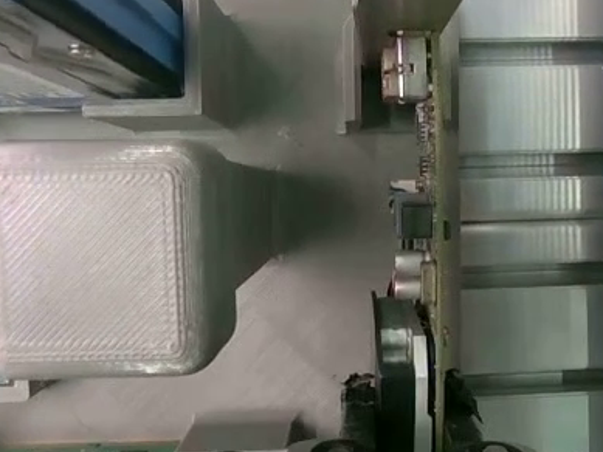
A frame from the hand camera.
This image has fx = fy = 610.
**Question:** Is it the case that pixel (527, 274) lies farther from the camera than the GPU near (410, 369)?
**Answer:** Yes.

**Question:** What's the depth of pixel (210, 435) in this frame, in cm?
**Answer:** Roughly 20.8 cm.

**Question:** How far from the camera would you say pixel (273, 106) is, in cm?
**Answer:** Roughly 21.0 cm.

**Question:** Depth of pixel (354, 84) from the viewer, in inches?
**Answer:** Roughly 6.6 in.

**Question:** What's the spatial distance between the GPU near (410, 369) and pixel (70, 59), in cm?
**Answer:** Roughly 9.6 cm.

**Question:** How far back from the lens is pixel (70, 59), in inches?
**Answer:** Roughly 5.2 in.

